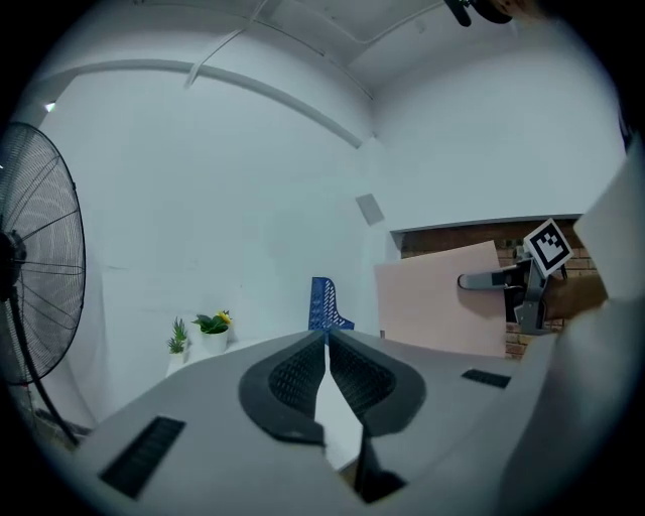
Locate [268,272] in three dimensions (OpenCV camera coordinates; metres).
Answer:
(-0.251, 0.081, 0.679)

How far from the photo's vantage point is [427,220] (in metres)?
0.857

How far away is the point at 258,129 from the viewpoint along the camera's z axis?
64.0cm

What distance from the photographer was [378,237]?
1064 millimetres

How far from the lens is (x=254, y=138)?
2.076 ft

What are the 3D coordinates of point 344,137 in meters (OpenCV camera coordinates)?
(0.169, -0.931, 1.019)

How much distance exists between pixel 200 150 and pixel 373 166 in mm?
1077

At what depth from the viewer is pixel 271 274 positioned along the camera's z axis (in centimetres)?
68.7

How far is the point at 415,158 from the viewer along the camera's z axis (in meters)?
0.914

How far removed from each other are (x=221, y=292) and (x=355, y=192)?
103.8 centimetres

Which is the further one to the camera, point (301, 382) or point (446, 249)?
point (446, 249)

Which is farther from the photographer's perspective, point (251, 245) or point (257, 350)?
point (251, 245)

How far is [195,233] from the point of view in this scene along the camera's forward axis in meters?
0.497

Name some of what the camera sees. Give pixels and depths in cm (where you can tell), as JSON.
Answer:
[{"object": "folder", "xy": [443, 297]}, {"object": "holder", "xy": [325, 303], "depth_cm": 77.5}]

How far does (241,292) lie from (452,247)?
1230 mm

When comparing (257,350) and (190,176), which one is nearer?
(257,350)

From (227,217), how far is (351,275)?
0.790 meters

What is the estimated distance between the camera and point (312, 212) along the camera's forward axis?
836 millimetres
